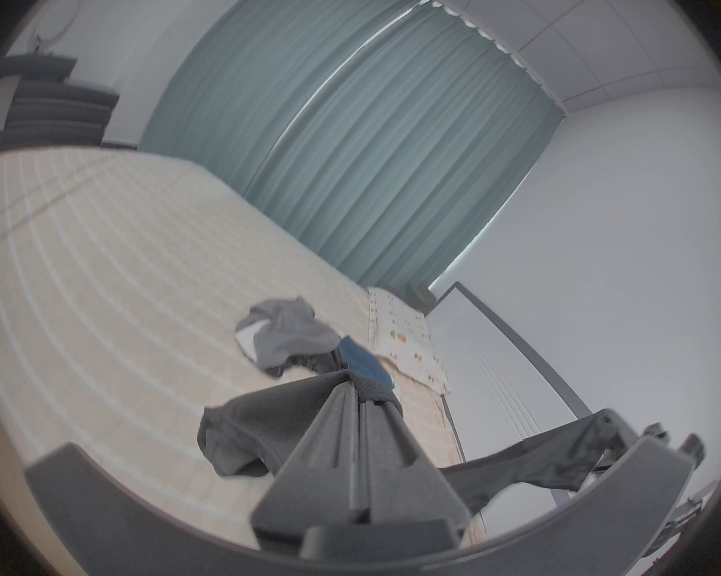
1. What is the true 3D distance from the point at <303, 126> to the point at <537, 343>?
193.3 cm
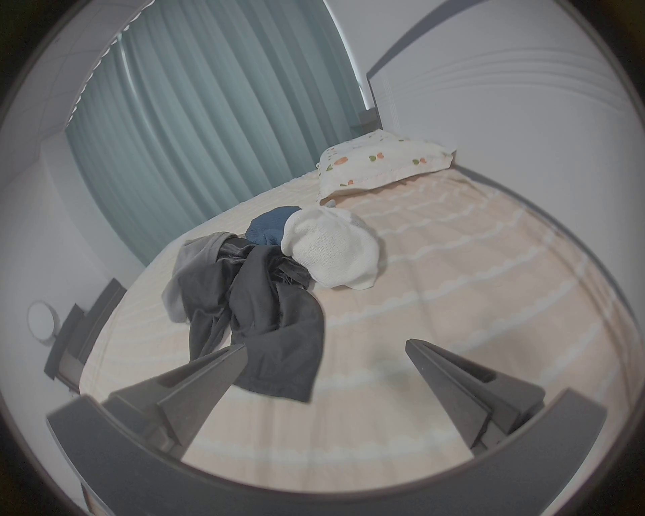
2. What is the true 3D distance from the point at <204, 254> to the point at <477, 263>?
48.9 cm
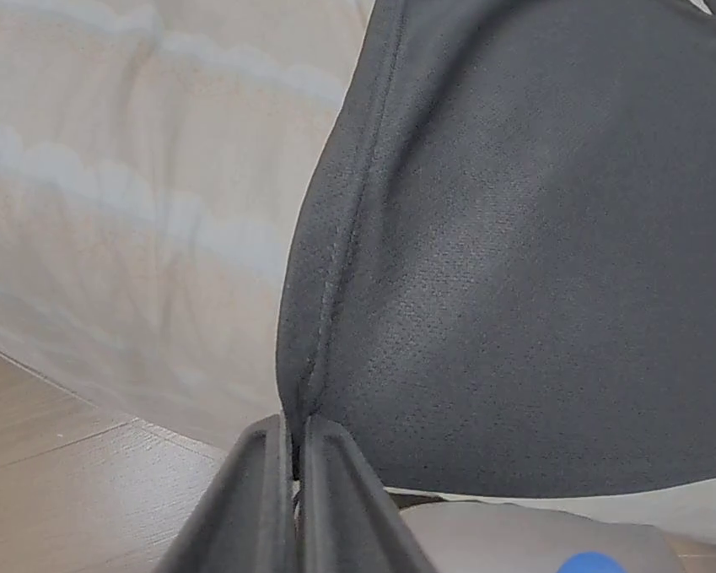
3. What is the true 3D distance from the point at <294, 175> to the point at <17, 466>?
51.6 cm
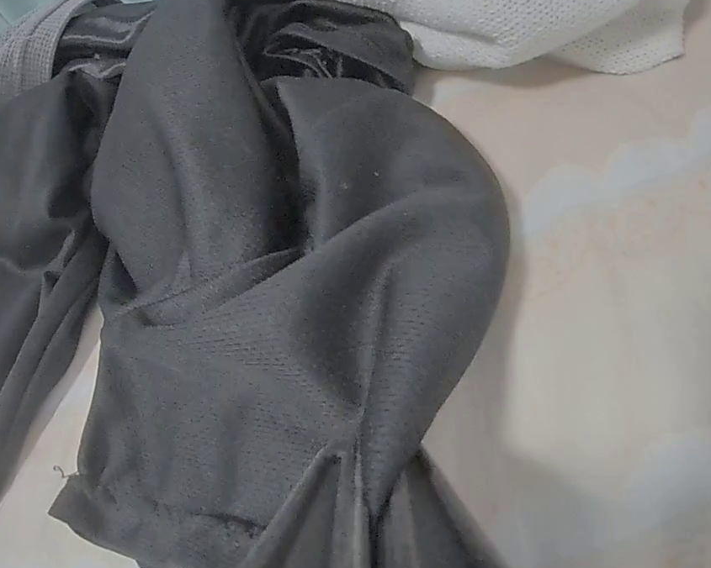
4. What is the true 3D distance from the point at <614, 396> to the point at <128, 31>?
27.4 cm
